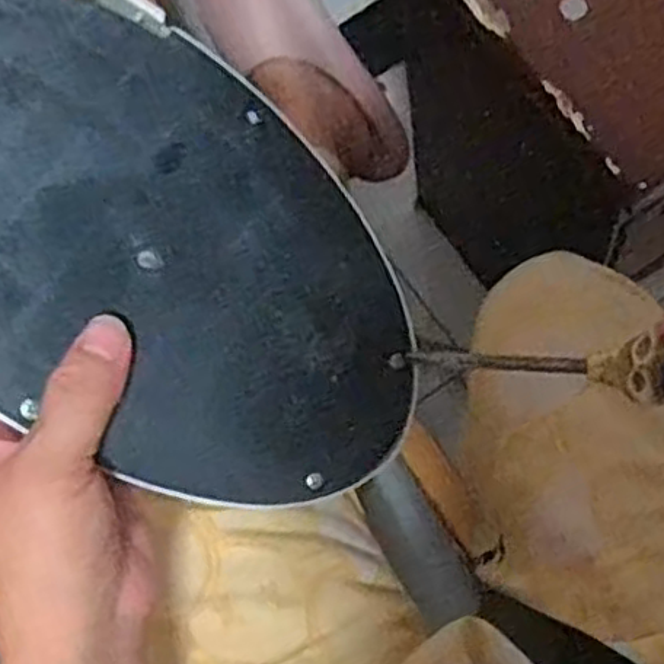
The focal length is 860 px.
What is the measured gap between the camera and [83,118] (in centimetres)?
31.1

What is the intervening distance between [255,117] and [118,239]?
0.218 feet

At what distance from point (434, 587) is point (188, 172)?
36.2 centimetres

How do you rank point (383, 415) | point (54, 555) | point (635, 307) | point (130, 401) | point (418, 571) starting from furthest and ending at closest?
point (418, 571) > point (635, 307) > point (383, 415) > point (130, 401) > point (54, 555)

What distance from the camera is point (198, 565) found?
397 mm

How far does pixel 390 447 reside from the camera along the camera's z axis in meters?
0.35

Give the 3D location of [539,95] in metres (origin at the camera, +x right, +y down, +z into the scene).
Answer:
(0.140, -0.155, 0.590)

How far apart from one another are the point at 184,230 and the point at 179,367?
48 mm

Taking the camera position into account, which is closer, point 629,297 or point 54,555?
point 54,555

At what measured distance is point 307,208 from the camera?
339 mm

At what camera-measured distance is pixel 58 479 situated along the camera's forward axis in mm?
284

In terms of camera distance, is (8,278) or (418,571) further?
(418,571)

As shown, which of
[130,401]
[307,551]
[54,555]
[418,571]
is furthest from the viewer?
[418,571]

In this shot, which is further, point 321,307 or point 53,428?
point 321,307

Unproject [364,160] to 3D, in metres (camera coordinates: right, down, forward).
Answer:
(0.031, -0.143, 0.773)

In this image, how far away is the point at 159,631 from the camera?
15.22 inches

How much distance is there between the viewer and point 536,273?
51.3 centimetres

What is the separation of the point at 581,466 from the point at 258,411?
209 mm

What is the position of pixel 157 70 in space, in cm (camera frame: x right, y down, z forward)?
(-5.7, -8.6, 31.7)

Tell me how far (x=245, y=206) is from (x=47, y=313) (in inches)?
3.08

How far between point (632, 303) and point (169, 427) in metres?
0.32

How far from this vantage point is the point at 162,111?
1.041 ft

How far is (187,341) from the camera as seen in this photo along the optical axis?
32.3 centimetres
